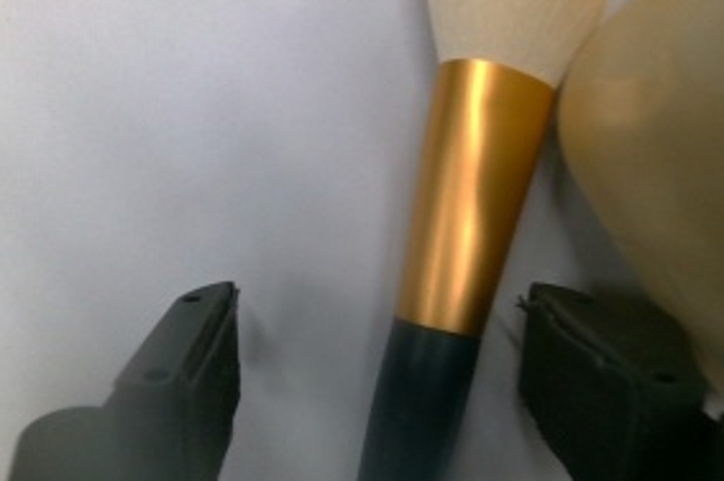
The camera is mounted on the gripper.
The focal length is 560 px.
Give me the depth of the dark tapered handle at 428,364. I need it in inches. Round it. 4 in.
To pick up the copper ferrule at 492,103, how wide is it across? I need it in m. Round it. 0.02 m.
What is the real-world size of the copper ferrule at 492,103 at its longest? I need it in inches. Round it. 2 in.
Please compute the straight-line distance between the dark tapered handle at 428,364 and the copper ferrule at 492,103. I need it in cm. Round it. 5 cm.
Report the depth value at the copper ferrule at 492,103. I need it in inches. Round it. 4 in.
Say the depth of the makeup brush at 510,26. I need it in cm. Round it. 9 cm.
